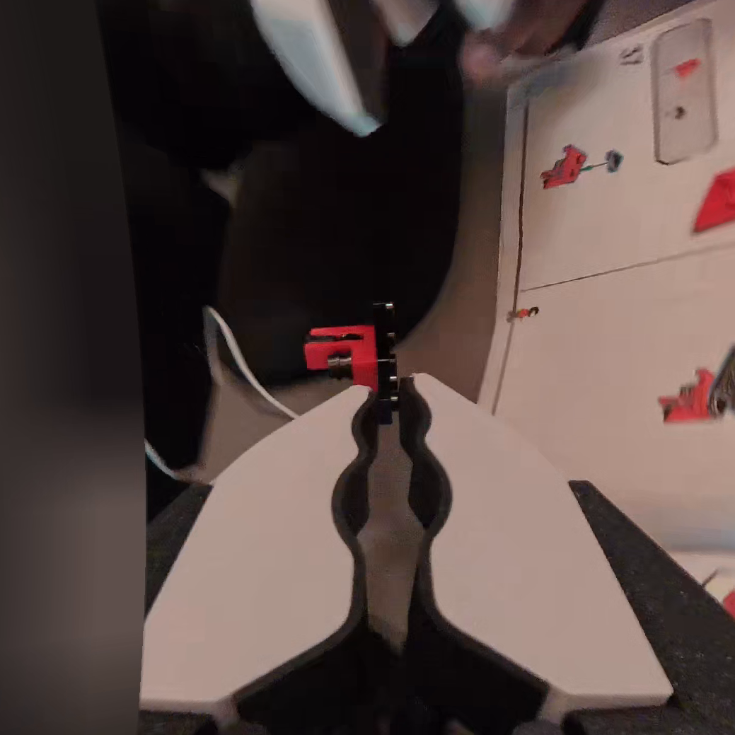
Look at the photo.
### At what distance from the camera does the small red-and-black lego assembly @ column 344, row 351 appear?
About 6.0 inches.

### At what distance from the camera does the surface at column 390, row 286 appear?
About 8.6 inches.

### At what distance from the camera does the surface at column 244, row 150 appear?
About 12.1 inches.

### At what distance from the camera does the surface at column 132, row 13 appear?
About 11.6 inches.

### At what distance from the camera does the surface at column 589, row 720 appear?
About 2.2 inches.

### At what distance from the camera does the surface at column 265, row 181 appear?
About 11.7 inches.

